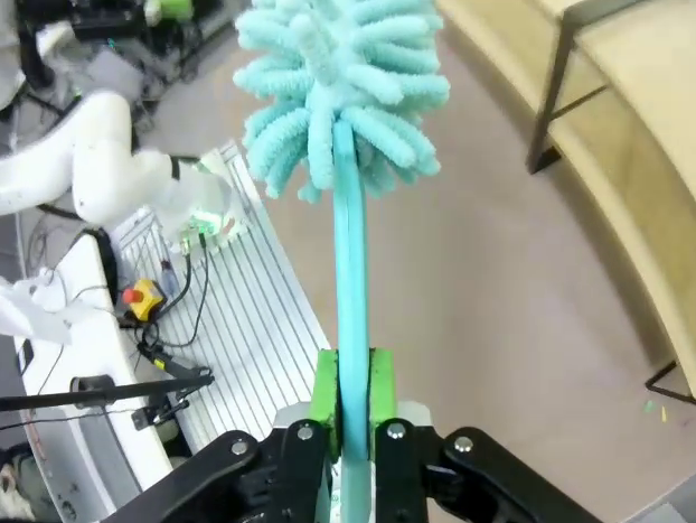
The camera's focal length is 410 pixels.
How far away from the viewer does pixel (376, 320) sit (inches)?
Approximately 25.4 in.
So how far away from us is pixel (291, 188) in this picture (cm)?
It's about 72.9 cm away.
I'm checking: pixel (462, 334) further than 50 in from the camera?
Nope.
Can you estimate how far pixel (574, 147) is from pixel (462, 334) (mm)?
approx 321 mm
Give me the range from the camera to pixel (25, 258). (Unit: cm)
The camera is 241.8 cm from pixel (25, 258).
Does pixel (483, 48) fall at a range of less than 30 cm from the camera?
Nope.
